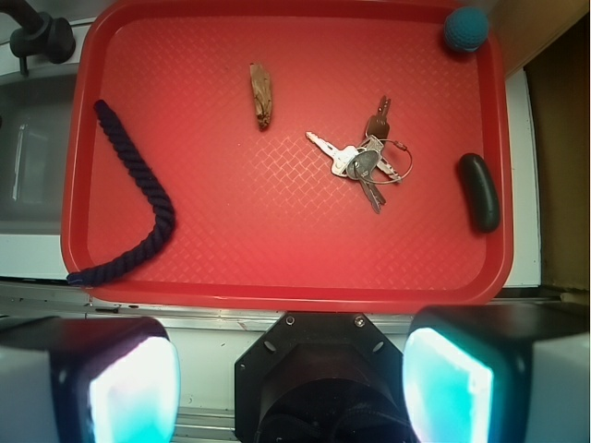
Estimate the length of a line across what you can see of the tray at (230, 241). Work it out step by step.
Real span: about 40.8 cm
Edges: (68, 156), (509, 156)
Span in pixels = 509 - 68 = 441 px
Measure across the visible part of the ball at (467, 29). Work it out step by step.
Real span: about 4.1 cm
Edges: (443, 29), (488, 29)
Span in pixels = 488 - 443 = 45 px
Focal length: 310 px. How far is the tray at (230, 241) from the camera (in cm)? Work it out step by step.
Distance = focal length * real span / span in pixels = 310 * 40.8 / 441 = 28.7 cm
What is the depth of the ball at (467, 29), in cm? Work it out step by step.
Distance = focal length * real span / span in pixels = 310 * 4.1 / 45 = 28.2 cm
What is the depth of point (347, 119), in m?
0.28
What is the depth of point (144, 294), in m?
0.27
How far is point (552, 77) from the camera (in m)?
0.25
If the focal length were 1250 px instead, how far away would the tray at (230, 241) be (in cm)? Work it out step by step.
Distance = focal length * real span / span in pixels = 1250 * 40.8 / 441 = 115.6 cm
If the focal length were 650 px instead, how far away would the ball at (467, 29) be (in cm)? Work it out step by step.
Distance = focal length * real span / span in pixels = 650 * 4.1 / 45 = 59.2 cm
